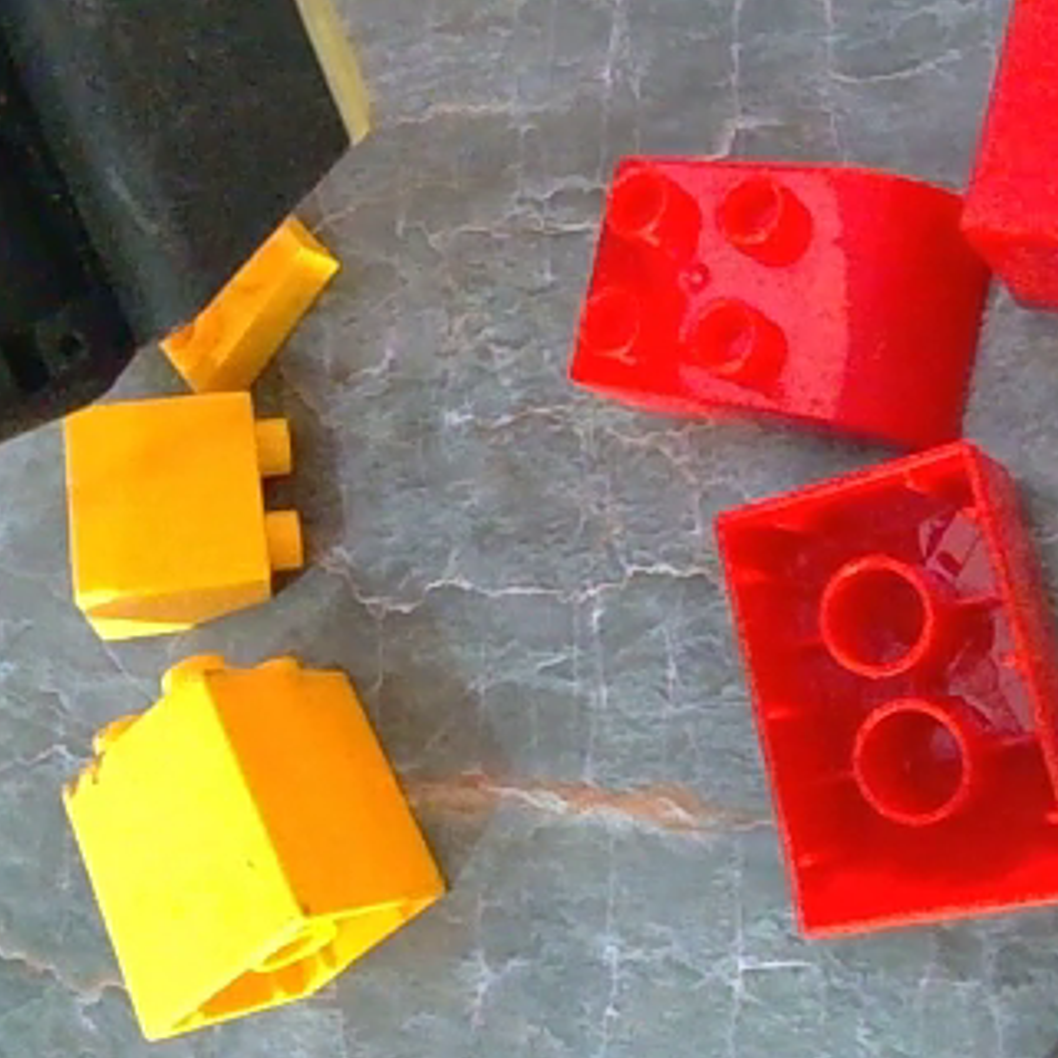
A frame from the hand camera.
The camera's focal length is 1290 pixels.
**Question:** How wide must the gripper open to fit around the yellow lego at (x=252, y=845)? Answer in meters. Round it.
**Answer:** 0.04 m

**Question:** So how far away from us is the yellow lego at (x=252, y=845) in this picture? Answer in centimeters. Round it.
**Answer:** 17 cm

